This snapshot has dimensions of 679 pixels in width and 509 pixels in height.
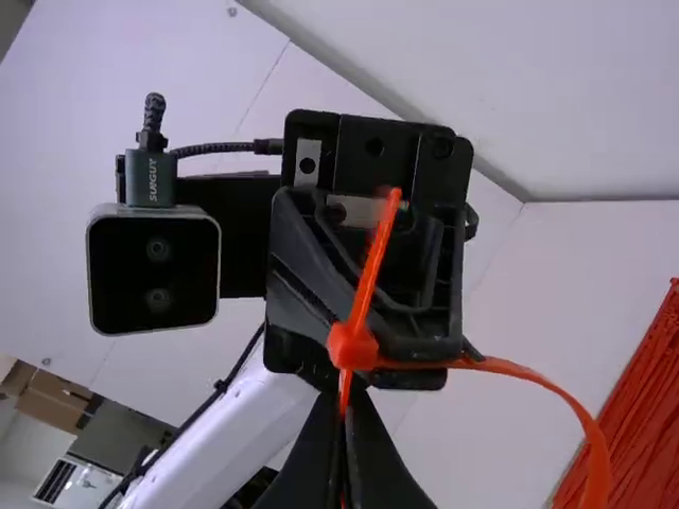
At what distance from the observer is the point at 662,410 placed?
46.6 centimetres

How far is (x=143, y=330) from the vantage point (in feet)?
0.463

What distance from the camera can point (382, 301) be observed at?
0.305 feet

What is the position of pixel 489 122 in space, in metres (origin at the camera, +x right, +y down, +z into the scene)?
(0.269, -0.248, 0.750)

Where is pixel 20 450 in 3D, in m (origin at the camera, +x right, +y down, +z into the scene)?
(-2.560, 1.526, 3.297)

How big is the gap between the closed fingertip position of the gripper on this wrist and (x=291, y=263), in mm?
48

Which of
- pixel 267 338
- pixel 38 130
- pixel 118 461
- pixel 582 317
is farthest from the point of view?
pixel 118 461

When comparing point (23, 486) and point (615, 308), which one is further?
point (23, 486)

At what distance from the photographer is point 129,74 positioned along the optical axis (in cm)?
73.8

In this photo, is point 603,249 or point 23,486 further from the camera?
point 23,486

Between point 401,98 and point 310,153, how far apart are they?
0.775 m

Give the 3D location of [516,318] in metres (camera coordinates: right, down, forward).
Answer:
(0.321, 0.109, 0.761)

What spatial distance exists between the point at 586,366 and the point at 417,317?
612 mm

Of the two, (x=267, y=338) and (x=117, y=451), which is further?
(x=117, y=451)

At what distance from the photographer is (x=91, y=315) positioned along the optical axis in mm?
133

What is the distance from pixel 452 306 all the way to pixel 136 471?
33.6 centimetres

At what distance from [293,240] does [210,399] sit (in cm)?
23.4

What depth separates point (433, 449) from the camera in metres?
0.776

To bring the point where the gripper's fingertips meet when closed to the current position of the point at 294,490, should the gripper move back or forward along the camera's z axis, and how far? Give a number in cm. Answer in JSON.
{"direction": "back", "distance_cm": 3.9}

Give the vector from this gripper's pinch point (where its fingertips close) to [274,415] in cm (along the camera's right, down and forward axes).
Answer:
(-4.3, 6.3, 16.5)

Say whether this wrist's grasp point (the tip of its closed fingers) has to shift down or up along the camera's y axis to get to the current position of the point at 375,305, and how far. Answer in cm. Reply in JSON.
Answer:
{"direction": "up", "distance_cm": 2.4}

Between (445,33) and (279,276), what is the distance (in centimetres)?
59.1

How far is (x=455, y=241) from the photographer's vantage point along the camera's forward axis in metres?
0.126

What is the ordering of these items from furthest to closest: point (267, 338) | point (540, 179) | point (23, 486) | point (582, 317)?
point (23, 486), point (540, 179), point (582, 317), point (267, 338)

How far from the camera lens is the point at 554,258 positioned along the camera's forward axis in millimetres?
756

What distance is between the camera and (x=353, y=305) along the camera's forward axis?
0.280 feet

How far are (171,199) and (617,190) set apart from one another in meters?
0.783
